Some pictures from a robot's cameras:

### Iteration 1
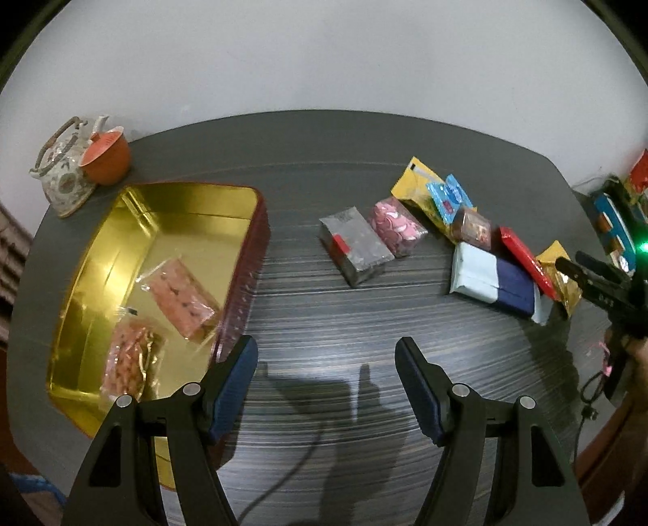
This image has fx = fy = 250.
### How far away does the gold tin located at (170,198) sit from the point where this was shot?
about 21.2 cm

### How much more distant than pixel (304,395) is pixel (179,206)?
about 5.4 cm

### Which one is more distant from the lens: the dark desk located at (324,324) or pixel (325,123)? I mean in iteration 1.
pixel (325,123)

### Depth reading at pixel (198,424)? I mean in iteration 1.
about 5.6 cm


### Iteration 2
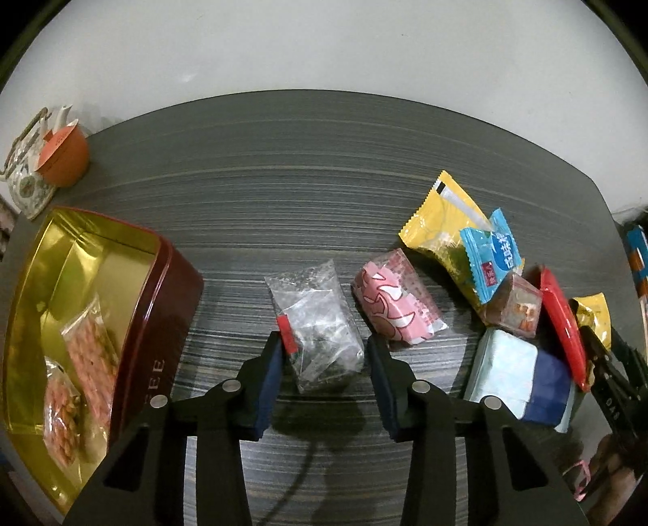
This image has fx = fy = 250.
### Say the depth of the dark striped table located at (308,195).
about 17.7 cm

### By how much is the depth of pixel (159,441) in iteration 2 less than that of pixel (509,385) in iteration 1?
12.7 cm


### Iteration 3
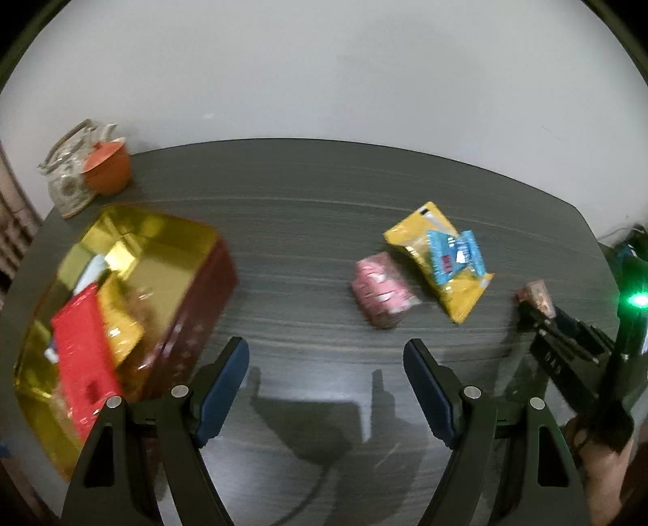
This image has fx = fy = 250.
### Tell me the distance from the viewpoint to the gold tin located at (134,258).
about 20.4 cm

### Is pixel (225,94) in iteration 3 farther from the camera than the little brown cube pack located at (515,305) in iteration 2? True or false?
true

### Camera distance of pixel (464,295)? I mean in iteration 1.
about 21.4 cm

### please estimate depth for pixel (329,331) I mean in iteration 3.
about 18.0 cm

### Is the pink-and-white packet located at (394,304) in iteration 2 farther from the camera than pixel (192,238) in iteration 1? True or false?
false

